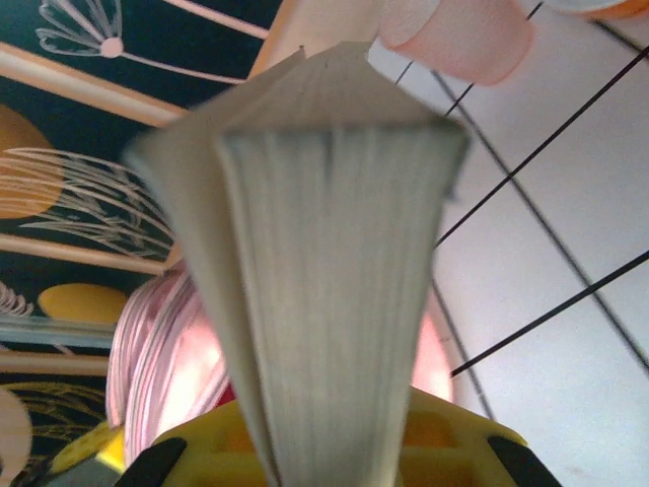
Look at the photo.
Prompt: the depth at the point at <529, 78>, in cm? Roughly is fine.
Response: 29 cm.

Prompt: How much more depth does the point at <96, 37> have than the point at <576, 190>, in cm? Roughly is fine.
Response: 23 cm.

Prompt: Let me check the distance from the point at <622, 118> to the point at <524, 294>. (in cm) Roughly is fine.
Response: 12 cm.

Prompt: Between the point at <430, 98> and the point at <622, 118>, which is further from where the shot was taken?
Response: The point at <430, 98>.

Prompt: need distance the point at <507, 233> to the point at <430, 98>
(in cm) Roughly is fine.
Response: 17 cm.

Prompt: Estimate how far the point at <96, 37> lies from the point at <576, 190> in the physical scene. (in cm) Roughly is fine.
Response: 53 cm.

